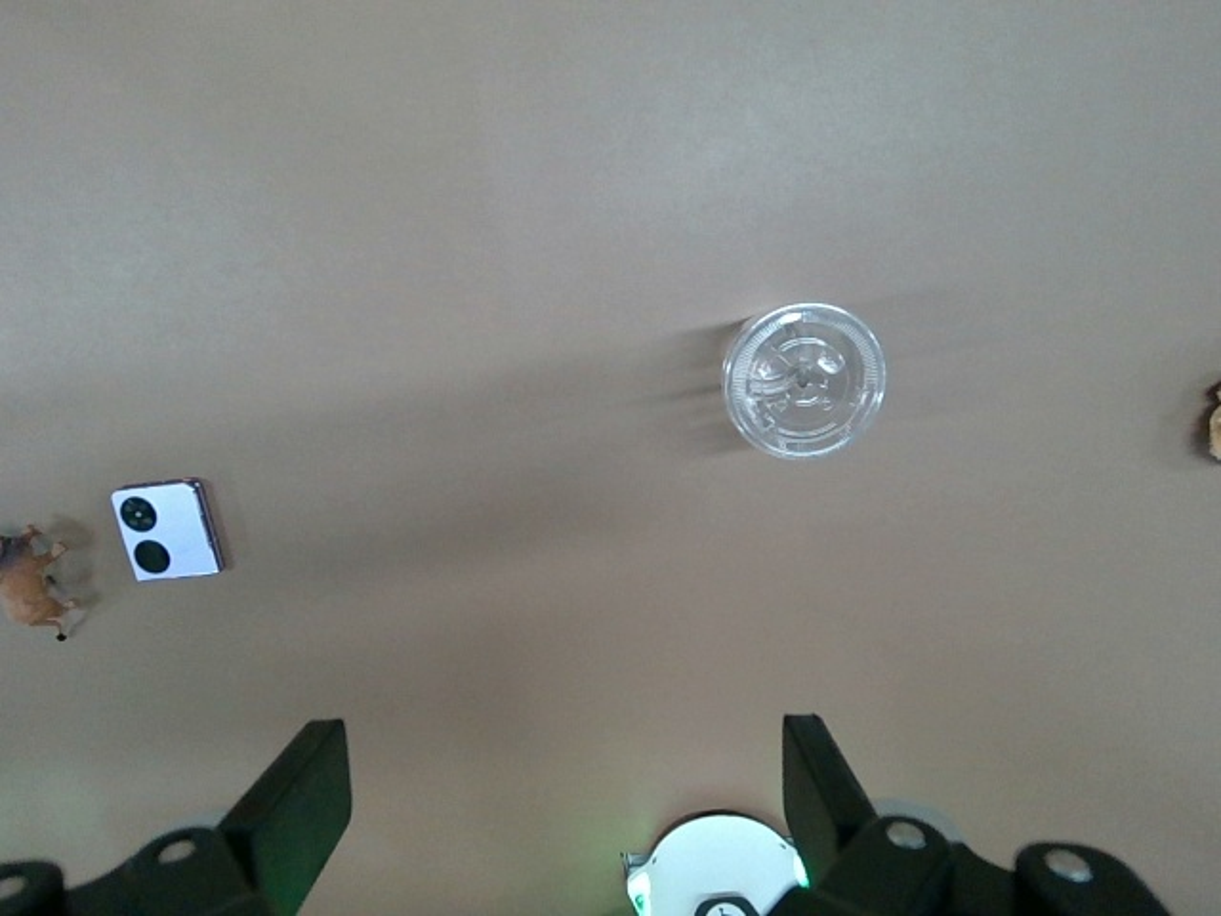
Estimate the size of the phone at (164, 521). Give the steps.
Real size: about 8.6 cm
Edge pixels: (154, 483), (180, 577)
Size in pixels = sqrt((180 - 154)^2 + (577 - 483)^2) = 98 px
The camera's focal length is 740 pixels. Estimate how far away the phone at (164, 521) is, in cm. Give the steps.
Depth = focal length * real size / size in pixels = 740 * 8.6 / 98 = 64.9 cm
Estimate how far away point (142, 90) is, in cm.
54.9
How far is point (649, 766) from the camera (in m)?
0.698
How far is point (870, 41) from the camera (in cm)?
52.2
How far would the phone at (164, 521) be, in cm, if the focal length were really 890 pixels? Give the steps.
Depth = focal length * real size / size in pixels = 890 * 8.6 / 98 = 78.1 cm
